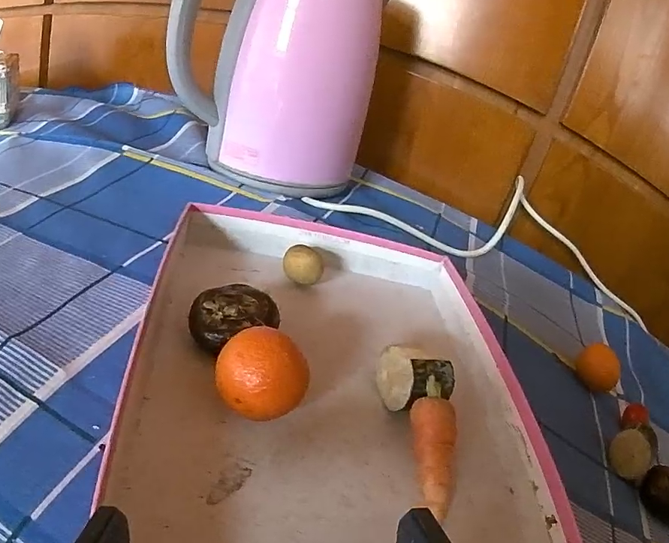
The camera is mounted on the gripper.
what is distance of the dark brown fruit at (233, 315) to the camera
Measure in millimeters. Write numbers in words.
Two hundred sixteen millimetres
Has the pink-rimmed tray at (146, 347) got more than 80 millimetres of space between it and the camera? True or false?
True
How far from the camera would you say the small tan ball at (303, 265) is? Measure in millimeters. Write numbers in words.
Two hundred eighty-six millimetres
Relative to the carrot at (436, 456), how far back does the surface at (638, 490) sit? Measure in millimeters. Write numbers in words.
Seventy millimetres
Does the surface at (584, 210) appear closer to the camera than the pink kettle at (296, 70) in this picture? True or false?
False
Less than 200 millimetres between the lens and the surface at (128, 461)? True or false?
True
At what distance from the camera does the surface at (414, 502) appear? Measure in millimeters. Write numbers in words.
One hundred eighty millimetres
